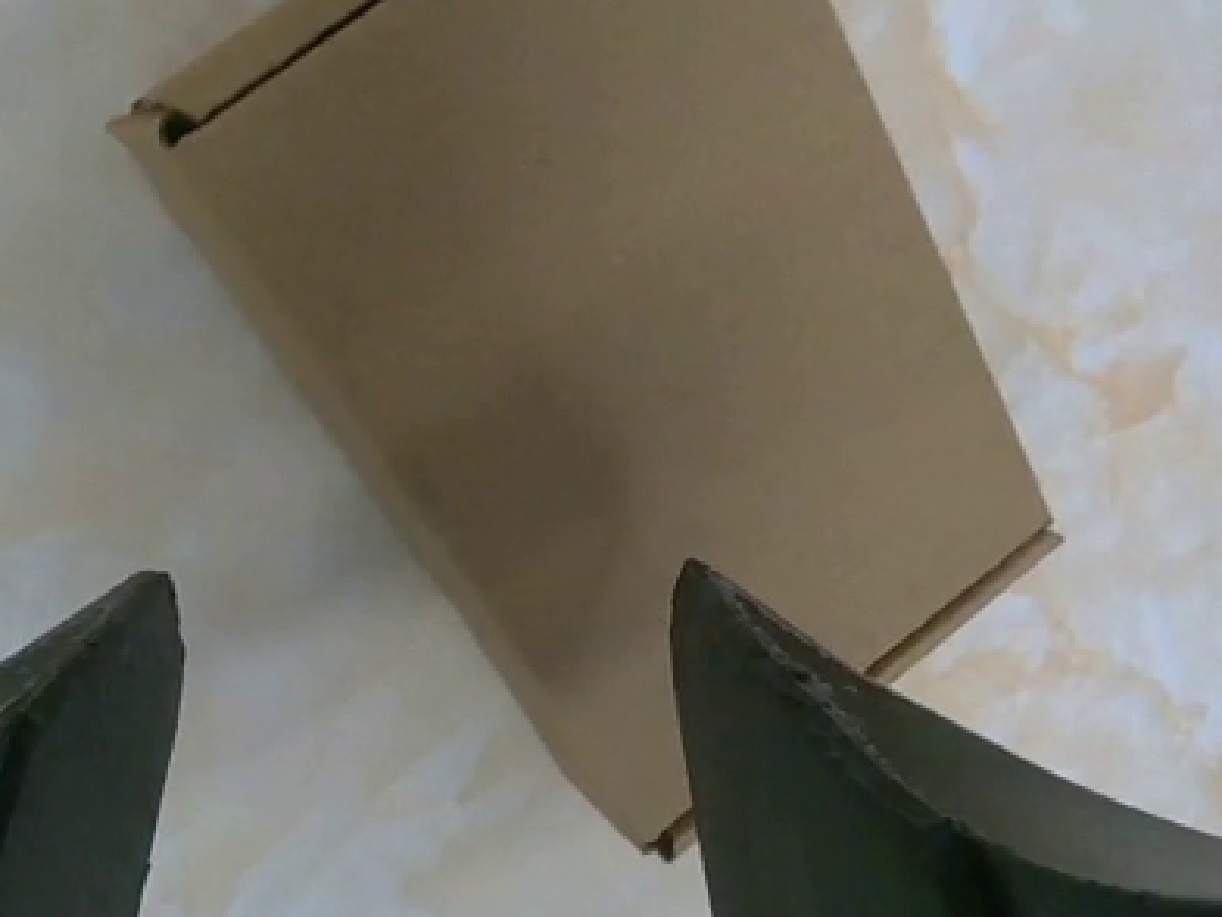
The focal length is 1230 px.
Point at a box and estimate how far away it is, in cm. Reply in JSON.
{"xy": [543, 185], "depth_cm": 14.7}
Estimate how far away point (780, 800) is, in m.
0.104
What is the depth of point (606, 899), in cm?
21.7
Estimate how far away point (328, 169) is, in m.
0.138
